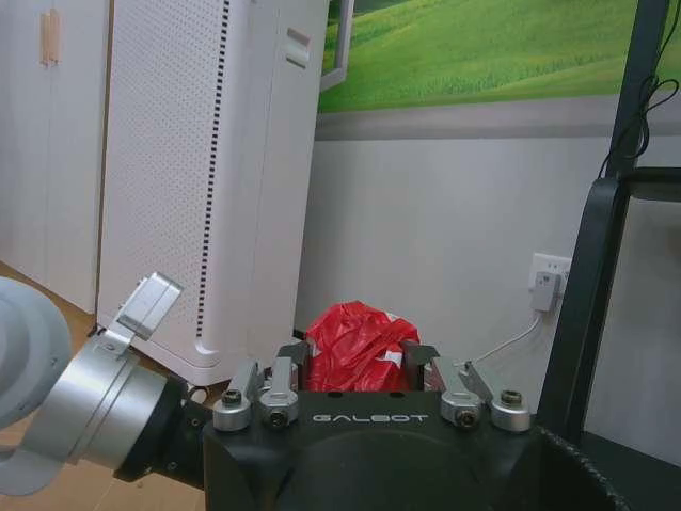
Q1. Please tell me the depth of the surface at (664, 102) as seen from the camera. Answer in a sentence.
A1. The distance between the camera and the surface at (664, 102) comes out to 80.4 cm.

Q2. Along the viewing direction, how far away is the surface at (582, 90)? Answer in a sentence.
A2. The depth at the surface at (582, 90) is 88.5 cm.

Q3. is the surface at (463, 59) further away than 200 cm from cam
Write 1 for yes and 0 for no.
A3. 0

Q4. closer one? the surface at (580, 411) / the surface at (45, 100)
Answer in a sentence.
A4. In the depth comparison of the surface at (580, 411) and the surface at (45, 100), the closer one is the surface at (580, 411).

Q5. Let me know the depth of the surface at (651, 42). Answer in a sentence.
A5. The surface at (651, 42) has a depth from the camera of 71.8 cm.

